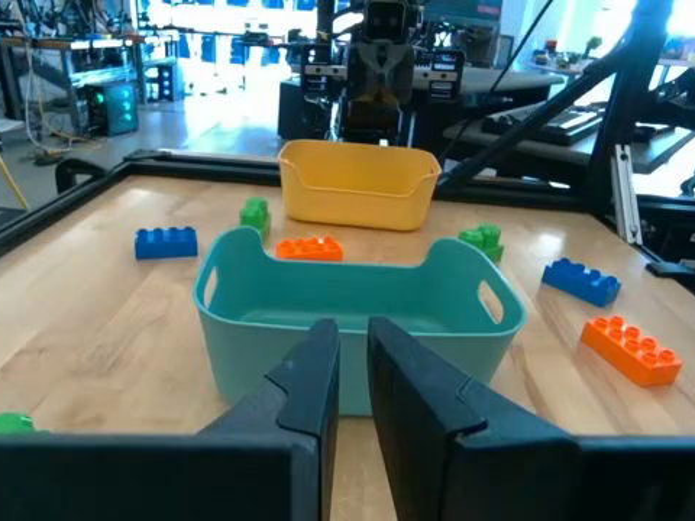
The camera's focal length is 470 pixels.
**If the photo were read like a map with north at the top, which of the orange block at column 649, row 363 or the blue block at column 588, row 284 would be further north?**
the blue block

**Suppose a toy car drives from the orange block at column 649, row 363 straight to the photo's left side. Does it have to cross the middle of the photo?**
yes

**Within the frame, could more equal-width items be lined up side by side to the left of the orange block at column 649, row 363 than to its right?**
yes

